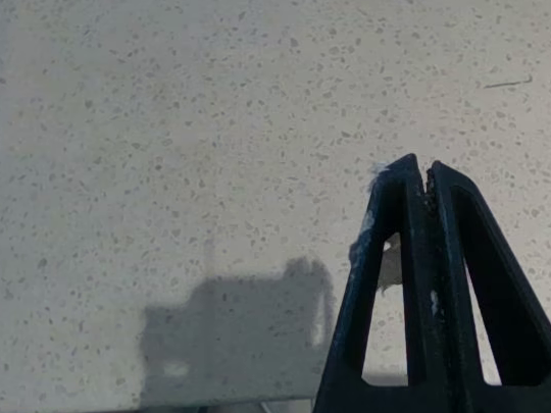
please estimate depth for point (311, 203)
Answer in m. 0.338
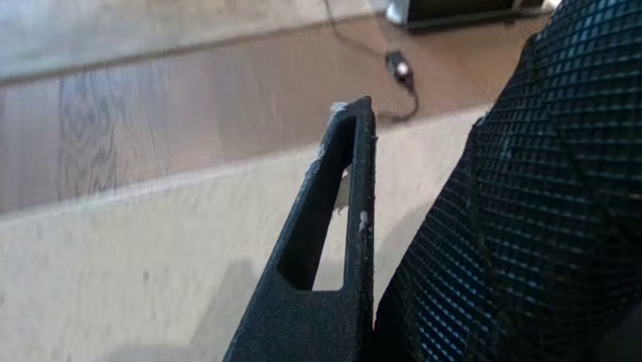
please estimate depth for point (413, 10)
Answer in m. 1.614
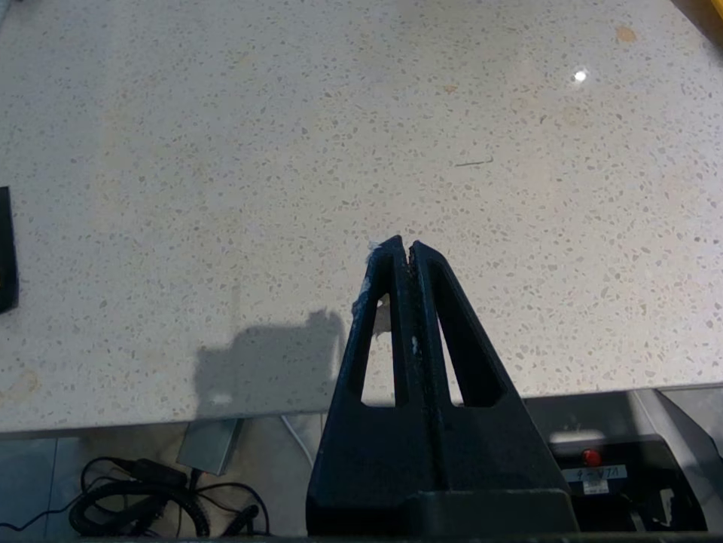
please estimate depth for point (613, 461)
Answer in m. 0.845
